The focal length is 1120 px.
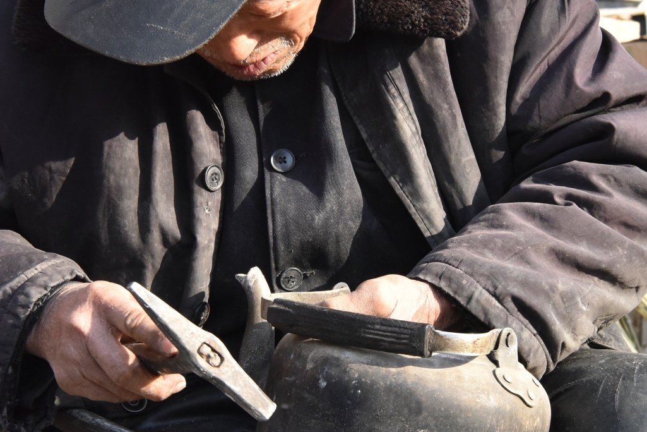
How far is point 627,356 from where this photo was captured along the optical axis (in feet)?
5.16

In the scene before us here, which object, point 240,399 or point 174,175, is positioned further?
point 174,175

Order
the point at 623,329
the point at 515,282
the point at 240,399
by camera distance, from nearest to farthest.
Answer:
1. the point at 240,399
2. the point at 515,282
3. the point at 623,329

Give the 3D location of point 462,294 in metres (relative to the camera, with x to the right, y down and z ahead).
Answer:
(0.18, 0.10, 1.47)

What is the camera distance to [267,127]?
172 cm

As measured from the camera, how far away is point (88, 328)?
143 cm

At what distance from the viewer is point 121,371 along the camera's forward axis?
54.5 inches

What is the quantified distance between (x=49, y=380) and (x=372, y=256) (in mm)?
516

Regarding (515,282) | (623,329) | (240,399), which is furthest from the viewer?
(623,329)

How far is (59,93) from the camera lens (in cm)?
170

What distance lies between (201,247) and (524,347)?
1.67 feet

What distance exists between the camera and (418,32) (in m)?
1.69

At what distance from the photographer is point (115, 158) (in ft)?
5.48

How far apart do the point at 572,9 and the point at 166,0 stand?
706mm

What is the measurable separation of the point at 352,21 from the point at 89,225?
501mm

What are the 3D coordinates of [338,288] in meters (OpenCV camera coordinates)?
(0.02, 0.09, 1.46)

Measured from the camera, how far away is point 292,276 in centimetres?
169

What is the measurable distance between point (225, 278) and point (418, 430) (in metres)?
0.55

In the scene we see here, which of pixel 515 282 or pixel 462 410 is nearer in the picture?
pixel 462 410

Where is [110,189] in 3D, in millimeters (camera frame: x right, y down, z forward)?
(-318, -39, 1669)

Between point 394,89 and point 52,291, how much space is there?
0.59 metres

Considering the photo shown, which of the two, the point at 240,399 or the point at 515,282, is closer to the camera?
the point at 240,399

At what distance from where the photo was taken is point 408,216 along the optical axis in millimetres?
1724
